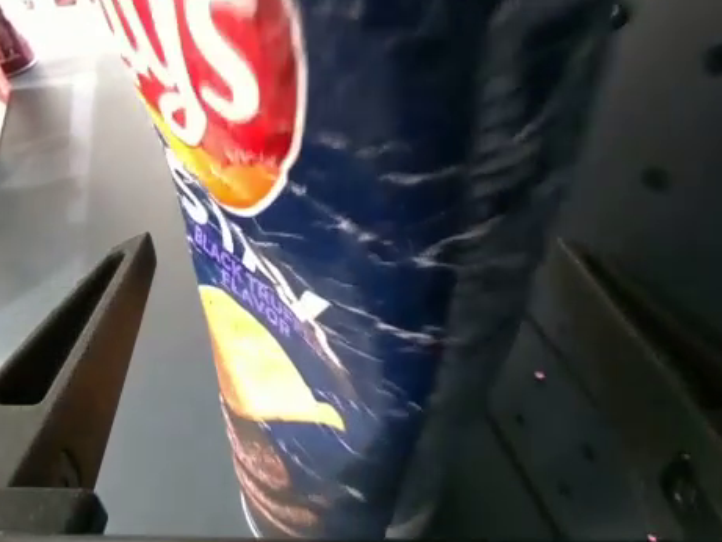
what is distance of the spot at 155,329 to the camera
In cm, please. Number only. 24.2
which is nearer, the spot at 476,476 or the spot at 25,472 spot at 25,472
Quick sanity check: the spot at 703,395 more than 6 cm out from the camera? yep
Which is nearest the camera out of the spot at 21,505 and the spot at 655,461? spot at 21,505
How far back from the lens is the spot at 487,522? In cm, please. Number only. 18.4
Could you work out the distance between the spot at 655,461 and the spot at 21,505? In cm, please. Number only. 9.4
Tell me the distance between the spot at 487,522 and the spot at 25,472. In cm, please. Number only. 16.1
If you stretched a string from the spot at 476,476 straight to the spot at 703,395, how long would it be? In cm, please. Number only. 12.3
